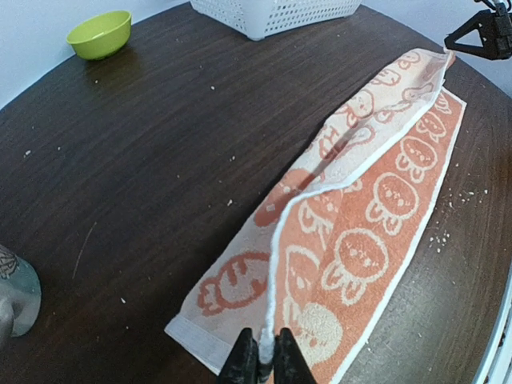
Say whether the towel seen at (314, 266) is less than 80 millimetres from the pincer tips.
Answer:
Nope
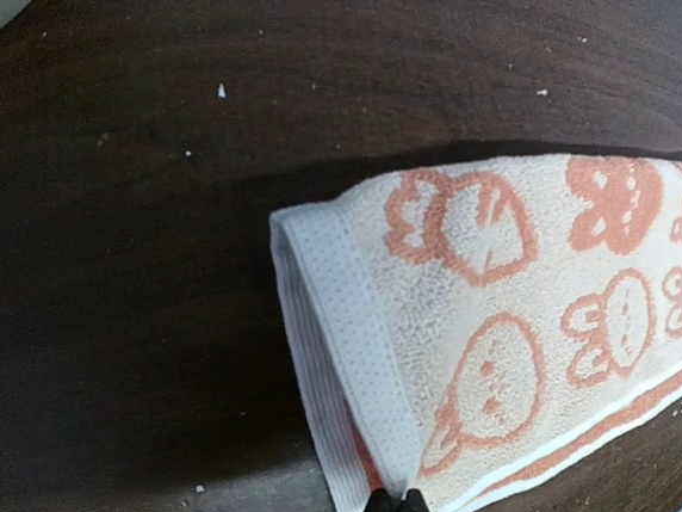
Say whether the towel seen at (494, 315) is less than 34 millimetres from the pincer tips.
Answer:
Nope
